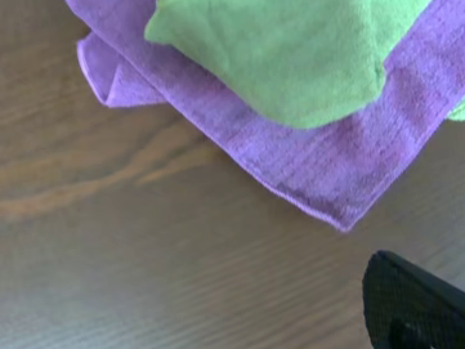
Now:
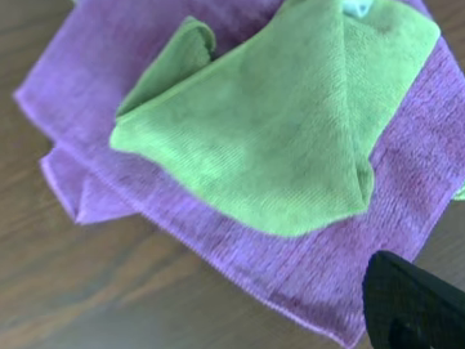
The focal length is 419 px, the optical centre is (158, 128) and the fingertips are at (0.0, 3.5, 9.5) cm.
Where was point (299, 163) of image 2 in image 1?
[322, 53]
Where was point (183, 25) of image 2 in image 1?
out of view
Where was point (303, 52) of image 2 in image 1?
out of view
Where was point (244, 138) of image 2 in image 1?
[271, 32]
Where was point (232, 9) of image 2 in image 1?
out of view
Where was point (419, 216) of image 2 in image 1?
[416, 129]
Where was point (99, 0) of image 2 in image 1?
out of view
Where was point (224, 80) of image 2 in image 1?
out of view
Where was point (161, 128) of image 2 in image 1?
[197, 15]
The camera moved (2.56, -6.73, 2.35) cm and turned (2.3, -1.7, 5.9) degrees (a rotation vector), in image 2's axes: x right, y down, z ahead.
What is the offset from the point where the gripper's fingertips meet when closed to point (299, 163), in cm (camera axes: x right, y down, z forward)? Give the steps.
Same point in image 1: (322, 53)
Lens distortion: small
With the camera's turn undone = (322, 53) rotated by (-2.3, 1.7, -5.9) degrees = (327, 52)
Parallax in y = 52 - 163 = -111 px
Pixels from centre = 52 - 128 = -76 px
Depth = (focal length * move down - pixels from centre * move ahead) / parallax = (419 * (-6.73) - (-76) * 2.35) / (-111) = (-2819.87 - (-178.6)) / (-111) = -2641.27 / (-111) = 23.8 cm
Right of the camera = (x - centre x) * depth / focal length = (299 - 158) * 23.8 / 419 = 8.0 cm
Down from the camera = (y - centre y) * depth / focal length = (163 - 128) * 23.8 / 419 = 2.0 cm
From the fingertips = (right, down, depth) - fingertips = (8.0, 2.0, 23.8) - (0.0, 3.5, 9.5) = (8.0, -1.5, 14.3) cm
Between the fingers? no
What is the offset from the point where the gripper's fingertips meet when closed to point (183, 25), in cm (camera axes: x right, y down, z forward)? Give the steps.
Same point in image 1: out of view, so can't triangulate
Depth by eye ≈ 27.6 cm
Right of the camera = (x - centre x) * depth / focal length = (183 - 158) * 27.6 / 419 = 1.6 cm
Down from the camera = (y - centre y) * depth / focal length = (25 - 128) * 27.6 / 419 = -6.8 cm
From the fingertips = (right, down, depth) - fingertips = (1.6, -6.8, 27.6) - (0.0, 3.5, 9.5) = (1.6, -10.3, 18.1) cm
Between the fingers? no
